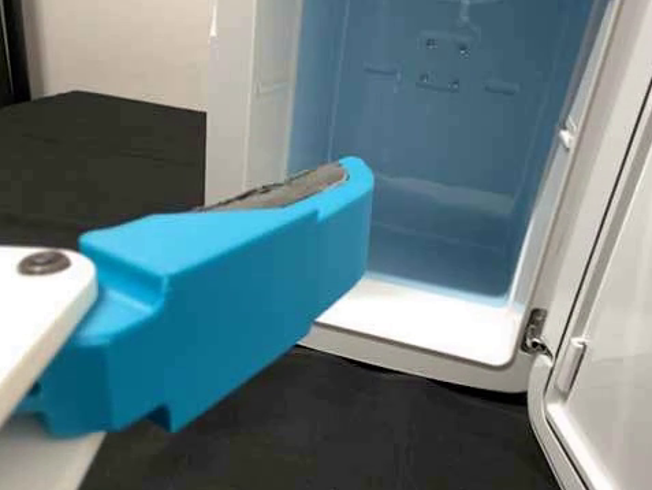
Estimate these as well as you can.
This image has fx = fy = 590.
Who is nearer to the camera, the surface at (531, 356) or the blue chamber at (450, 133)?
surface at (531, 356)
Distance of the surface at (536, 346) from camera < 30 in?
Yes.
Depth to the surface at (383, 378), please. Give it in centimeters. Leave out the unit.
42.6
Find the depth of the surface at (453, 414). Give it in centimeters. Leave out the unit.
40.2
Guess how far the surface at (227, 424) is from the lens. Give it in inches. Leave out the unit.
14.6
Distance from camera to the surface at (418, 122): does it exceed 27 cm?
Yes.
